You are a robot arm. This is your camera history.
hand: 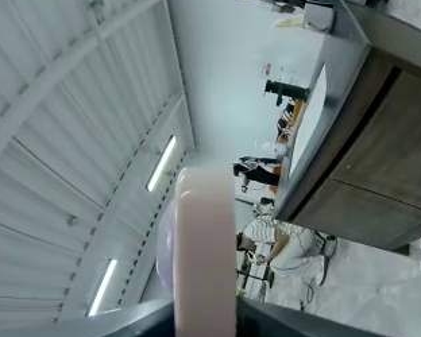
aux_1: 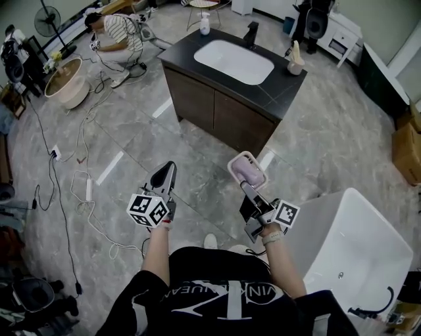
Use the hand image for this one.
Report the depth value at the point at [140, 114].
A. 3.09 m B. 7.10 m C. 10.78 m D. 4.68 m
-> A
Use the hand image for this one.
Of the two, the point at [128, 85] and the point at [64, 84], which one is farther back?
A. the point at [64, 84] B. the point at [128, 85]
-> B
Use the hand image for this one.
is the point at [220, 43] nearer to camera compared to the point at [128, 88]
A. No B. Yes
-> A
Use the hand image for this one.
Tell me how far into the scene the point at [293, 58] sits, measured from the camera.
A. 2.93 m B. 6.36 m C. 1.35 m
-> A
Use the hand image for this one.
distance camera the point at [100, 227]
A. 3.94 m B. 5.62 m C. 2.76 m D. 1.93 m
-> C
